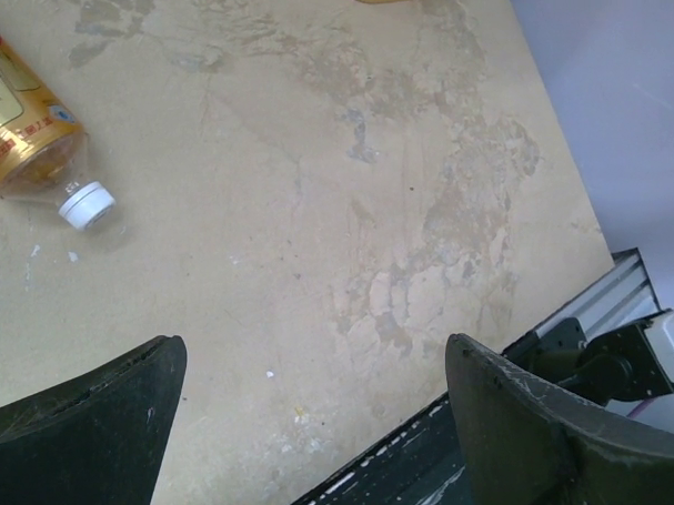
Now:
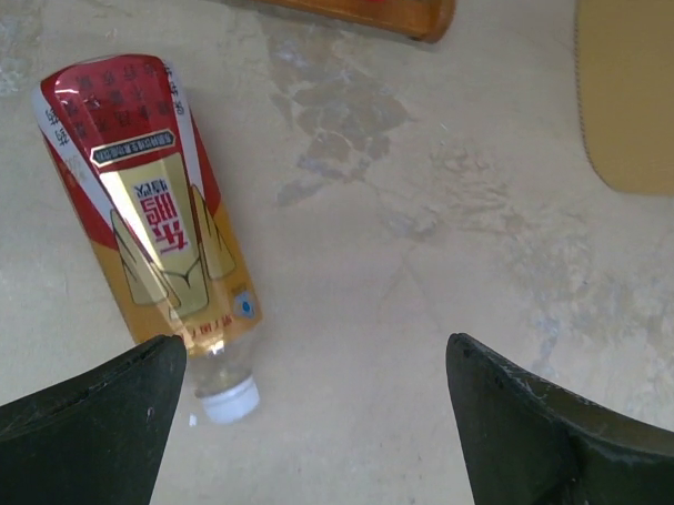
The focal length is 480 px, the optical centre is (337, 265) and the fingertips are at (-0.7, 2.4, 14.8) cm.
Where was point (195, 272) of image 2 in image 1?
out of view
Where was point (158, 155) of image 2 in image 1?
out of view
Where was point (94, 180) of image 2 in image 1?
out of view
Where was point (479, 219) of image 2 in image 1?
[257, 45]
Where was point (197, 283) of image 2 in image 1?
[5, 95]
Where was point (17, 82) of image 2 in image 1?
out of view
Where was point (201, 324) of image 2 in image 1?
[25, 127]
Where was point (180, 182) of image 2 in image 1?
out of view
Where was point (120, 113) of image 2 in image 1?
out of view
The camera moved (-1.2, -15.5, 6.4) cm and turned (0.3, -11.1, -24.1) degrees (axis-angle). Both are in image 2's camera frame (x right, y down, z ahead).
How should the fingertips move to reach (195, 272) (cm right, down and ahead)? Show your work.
Same point in image 1: out of view, so can't triangulate
Depth by eye ≈ 22.1 cm
Right of the camera = (x − centre x) × depth ÷ focal length = (195 − 337) × 22.1 ÷ 480 = -6.5 cm
Down from the camera = (y − centre y) × depth ÷ focal length = (272 − 265) × 22.1 ÷ 480 = 0.3 cm
Offset = (right, down, depth) − fingertips = (-6.5, 0.3, 22.1) − (-0.7, 2.4, 14.8) = (-5.8, -2.1, 7.3) cm
Between the fingers? no
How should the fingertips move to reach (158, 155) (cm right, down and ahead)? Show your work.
Same point in image 1: out of view, so can't triangulate
Depth by eye ≈ 21.3 cm
Right of the camera = (x − centre x) × depth ÷ focal length = (158 − 337) × 21.3 ÷ 480 = -7.9 cm
Down from the camera = (y − centre y) × depth ÷ focal length = (155 − 265) × 21.3 ÷ 480 = -4.9 cm
Offset = (right, down, depth) − fingertips = (-7.9, -4.9, 21.3) − (-0.7, 2.4, 14.8) = (-7.2, -7.3, 6.5) cm
Between the fingers? no
